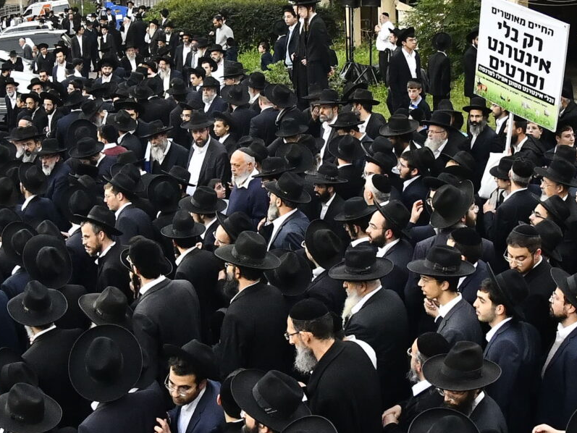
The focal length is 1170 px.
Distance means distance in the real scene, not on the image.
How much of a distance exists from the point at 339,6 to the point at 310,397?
90.5 ft

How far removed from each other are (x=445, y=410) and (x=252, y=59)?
25201mm

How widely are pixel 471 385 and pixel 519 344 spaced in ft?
2.81

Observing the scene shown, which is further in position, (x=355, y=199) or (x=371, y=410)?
(x=355, y=199)

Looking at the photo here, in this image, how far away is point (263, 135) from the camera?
1213 centimetres

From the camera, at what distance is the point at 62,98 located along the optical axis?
15815 millimetres

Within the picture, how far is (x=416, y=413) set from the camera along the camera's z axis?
218 inches

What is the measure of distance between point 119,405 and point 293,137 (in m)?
5.97

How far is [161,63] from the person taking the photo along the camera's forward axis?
67.8ft

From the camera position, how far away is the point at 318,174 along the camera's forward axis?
29.5 ft

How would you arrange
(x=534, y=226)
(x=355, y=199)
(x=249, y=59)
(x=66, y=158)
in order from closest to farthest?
1. (x=534, y=226)
2. (x=355, y=199)
3. (x=66, y=158)
4. (x=249, y=59)

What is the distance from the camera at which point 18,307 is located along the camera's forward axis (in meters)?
6.48

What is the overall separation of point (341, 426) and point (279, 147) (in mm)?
5222

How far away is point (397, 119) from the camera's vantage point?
11.2 meters

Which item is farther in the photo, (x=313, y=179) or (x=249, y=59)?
(x=249, y=59)

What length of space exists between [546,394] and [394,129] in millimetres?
5217

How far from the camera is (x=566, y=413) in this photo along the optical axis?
5.85 metres

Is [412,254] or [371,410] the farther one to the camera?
[412,254]

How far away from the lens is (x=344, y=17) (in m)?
32.9

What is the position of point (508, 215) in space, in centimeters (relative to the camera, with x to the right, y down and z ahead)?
(159, -1, 843)

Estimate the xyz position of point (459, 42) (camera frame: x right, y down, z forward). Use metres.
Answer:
(3.31, -3.36, 22.75)

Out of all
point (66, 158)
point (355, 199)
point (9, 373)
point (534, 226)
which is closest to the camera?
point (9, 373)

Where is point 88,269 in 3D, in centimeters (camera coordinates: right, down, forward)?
(-140, 38, 820)
